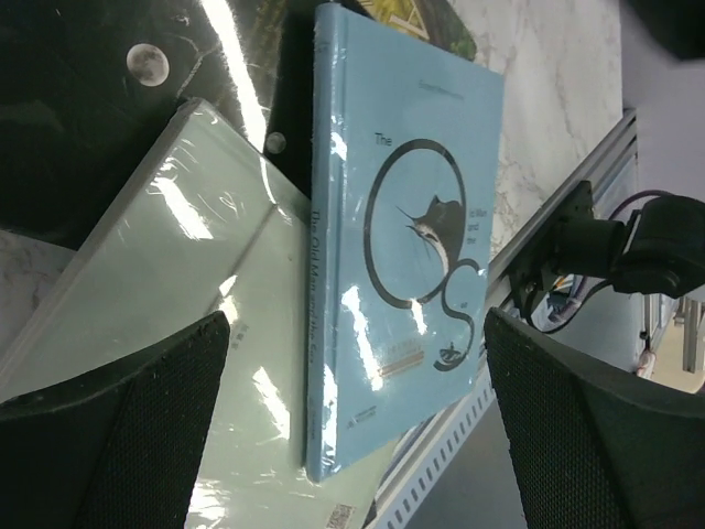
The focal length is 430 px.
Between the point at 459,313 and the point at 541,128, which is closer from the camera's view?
the point at 459,313

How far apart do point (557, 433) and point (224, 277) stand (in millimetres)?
126

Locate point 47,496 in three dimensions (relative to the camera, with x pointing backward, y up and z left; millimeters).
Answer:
(-66, -35, 48)

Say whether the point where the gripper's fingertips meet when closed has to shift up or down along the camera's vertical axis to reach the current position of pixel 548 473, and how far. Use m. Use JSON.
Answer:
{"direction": "down", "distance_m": 0.030}

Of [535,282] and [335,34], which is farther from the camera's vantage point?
[535,282]

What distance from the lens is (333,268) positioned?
192 millimetres

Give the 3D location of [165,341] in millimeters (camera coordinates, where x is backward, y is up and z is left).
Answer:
(-115, -20, 52)

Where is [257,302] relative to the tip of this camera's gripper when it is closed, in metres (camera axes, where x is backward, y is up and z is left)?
(-0.032, 0.003, 0.041)

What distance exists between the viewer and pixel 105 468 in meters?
0.079

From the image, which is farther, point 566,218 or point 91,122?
point 566,218

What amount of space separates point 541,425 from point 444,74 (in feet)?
0.606

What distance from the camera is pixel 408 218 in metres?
0.222

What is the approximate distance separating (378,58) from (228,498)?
0.205m

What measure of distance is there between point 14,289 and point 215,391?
0.094 meters

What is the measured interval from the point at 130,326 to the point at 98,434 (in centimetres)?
7.8

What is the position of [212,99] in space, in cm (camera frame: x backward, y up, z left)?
(-16.9, 6.6, 5.8)

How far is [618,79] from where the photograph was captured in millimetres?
575

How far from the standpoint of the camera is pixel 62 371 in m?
0.135

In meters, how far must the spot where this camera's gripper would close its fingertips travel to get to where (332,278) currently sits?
0.047

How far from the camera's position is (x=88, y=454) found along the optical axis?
0.243ft

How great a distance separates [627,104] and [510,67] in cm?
36.8

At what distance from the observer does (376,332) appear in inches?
8.65

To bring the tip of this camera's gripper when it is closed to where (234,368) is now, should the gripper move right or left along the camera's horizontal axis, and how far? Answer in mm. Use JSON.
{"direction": "left", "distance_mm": 50}

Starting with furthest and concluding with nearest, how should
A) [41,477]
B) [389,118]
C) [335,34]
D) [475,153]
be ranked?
[475,153]
[389,118]
[335,34]
[41,477]

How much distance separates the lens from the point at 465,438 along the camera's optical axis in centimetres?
41.3

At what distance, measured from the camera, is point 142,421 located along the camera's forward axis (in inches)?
3.63

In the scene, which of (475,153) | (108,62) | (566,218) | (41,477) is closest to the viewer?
(41,477)
